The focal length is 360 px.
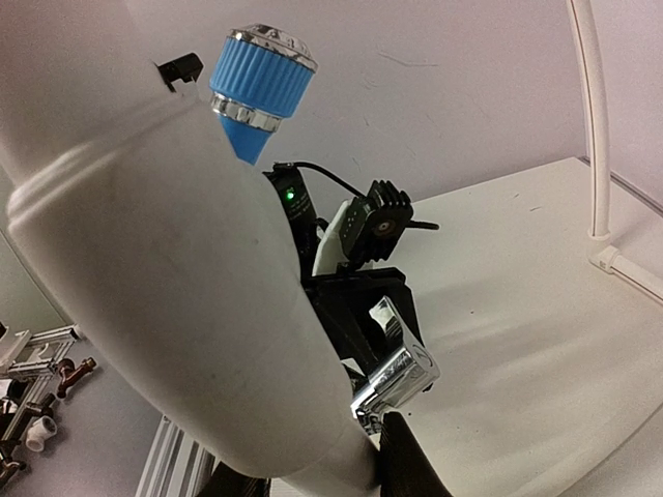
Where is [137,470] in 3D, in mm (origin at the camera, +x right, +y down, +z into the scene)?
(-239, 284, 354)

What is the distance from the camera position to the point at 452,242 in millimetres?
555

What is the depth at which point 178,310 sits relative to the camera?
2.03 inches

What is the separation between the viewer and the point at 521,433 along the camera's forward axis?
264 millimetres

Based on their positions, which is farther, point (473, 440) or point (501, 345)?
point (501, 345)

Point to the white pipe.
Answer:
[155,258]

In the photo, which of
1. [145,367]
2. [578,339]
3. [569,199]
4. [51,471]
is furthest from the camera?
[569,199]

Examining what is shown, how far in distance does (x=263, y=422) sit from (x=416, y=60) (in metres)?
0.678

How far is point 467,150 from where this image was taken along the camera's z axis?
67.5cm

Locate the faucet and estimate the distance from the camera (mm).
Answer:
[399, 379], 200 mm

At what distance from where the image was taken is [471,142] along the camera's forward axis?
667 millimetres

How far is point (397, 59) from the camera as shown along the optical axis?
1.933ft

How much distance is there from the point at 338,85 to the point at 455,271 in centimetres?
39.6

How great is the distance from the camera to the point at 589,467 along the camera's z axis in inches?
8.05

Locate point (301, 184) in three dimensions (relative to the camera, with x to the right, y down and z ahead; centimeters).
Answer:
(-1.9, -5.4, 29.8)

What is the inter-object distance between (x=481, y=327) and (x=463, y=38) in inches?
20.68

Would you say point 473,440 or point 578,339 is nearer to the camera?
point 473,440

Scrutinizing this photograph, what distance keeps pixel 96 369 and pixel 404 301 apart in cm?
63.3

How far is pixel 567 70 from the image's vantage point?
1.868ft
